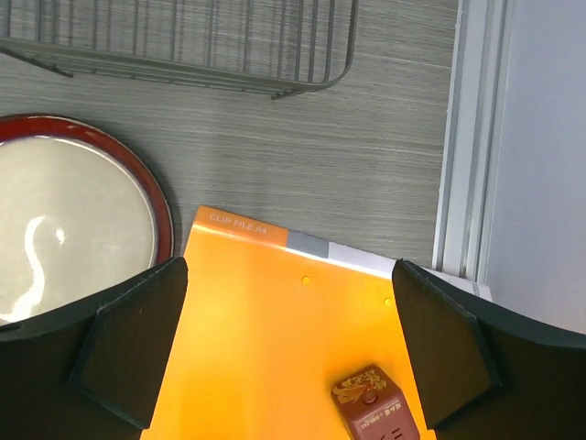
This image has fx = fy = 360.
Depth to the point at (65, 362), please.
71 mm
Depth to the small dark-red box seen at (371, 403), please.
314 mm
Depth to the dark-red-rimmed beige plate seen at (64, 220), please.
304 mm
